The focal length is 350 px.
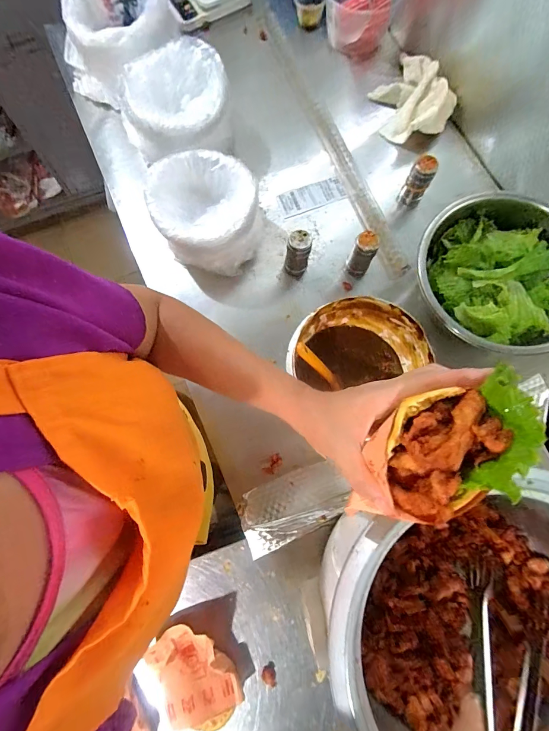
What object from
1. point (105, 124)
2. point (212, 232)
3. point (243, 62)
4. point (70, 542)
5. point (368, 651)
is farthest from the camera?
point (243, 62)

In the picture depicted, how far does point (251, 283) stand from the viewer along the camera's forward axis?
0.660 m

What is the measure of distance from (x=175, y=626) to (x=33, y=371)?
19.71 inches

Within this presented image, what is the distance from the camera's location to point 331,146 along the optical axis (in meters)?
0.748

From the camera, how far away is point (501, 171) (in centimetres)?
72.7

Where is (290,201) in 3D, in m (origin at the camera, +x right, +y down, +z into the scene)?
(0.025, -0.321, 0.714)

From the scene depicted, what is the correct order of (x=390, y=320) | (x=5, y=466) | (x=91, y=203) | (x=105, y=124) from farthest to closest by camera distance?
(x=91, y=203) → (x=105, y=124) → (x=390, y=320) → (x=5, y=466)

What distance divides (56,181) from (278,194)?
1.228 metres

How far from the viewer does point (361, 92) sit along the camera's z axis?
878 millimetres

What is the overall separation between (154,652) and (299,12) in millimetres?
1259

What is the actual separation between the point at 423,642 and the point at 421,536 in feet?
0.399

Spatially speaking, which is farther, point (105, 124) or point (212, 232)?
point (105, 124)

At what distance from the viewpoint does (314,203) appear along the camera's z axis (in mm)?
714

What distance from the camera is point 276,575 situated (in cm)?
53.0

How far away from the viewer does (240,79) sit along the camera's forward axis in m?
0.885

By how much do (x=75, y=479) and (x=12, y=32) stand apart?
5.004ft

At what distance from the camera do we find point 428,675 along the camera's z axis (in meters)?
0.400

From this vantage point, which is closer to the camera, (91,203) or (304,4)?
(304,4)

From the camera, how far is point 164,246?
0.866m

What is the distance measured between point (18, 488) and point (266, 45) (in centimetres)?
106.0

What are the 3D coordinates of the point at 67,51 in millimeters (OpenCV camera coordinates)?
(-435, -646, 733)

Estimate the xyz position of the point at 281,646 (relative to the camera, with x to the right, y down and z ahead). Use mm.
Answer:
(6, 423, 503)

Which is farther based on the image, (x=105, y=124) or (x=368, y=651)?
(x=105, y=124)
